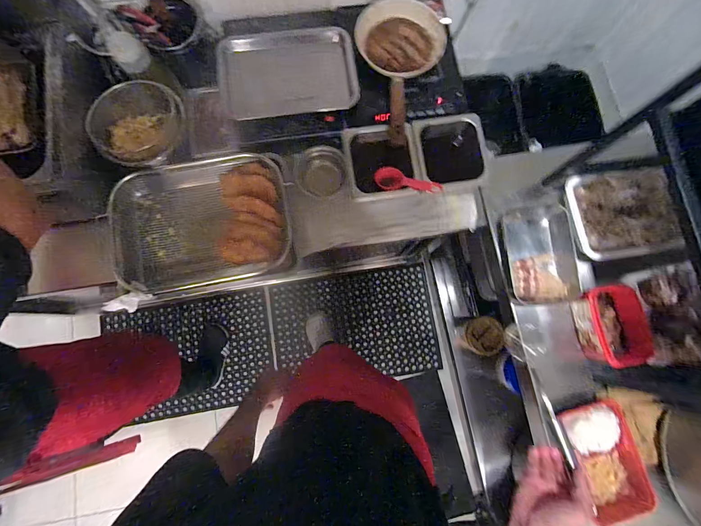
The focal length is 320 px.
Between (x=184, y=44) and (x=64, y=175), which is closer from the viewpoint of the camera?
(x=64, y=175)

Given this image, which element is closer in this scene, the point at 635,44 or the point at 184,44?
the point at 184,44

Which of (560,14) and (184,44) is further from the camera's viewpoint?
(560,14)

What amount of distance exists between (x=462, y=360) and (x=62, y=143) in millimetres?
1462

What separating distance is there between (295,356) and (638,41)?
4.780ft

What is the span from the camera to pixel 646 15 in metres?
0.97

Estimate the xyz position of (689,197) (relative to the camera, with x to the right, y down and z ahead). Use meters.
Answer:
(0.524, -0.100, 0.498)

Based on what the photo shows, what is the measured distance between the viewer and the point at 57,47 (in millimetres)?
632

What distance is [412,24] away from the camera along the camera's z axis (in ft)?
2.62

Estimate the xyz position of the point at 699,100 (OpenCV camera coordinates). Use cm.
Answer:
(52.4, -24.4, 48.4)

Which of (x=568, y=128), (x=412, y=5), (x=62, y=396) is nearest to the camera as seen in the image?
(x=62, y=396)

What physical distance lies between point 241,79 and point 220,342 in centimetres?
72.8

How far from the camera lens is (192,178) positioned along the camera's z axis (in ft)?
2.55

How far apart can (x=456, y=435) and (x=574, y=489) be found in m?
1.13

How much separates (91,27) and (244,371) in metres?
0.91

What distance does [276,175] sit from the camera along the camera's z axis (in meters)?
0.73

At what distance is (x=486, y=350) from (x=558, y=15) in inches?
45.47

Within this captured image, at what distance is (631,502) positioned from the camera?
26.20 inches

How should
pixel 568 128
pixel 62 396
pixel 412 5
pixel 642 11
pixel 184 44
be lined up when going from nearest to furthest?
pixel 62 396 → pixel 184 44 → pixel 412 5 → pixel 642 11 → pixel 568 128

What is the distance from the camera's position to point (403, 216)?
0.77 m

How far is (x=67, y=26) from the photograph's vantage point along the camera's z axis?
0.64 meters

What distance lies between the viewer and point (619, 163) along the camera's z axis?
735 millimetres

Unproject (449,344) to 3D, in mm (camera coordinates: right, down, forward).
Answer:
(439, 364, 1437)
